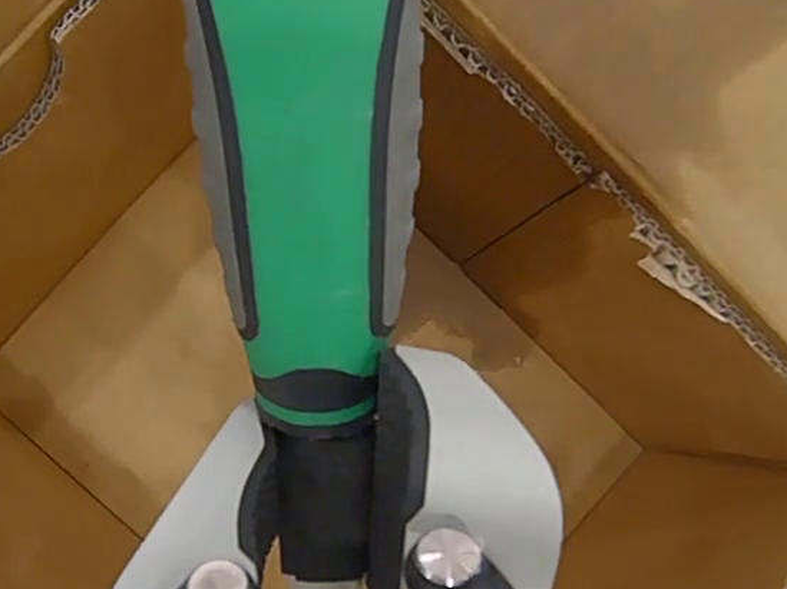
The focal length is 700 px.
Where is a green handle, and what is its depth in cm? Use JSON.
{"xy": [301, 33], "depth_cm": 8.1}
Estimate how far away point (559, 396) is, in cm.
36.9
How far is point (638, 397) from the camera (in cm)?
32.7
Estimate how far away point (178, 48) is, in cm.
26.6
